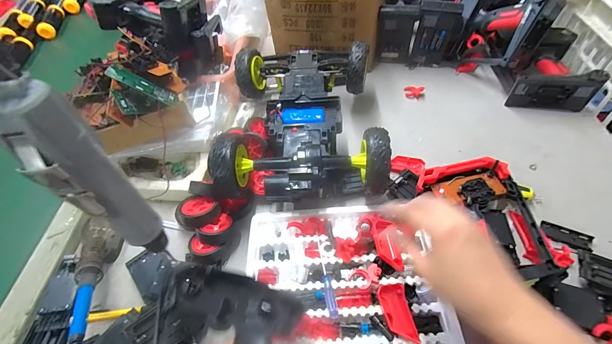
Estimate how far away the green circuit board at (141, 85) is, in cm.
45.2
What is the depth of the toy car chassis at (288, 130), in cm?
52.0
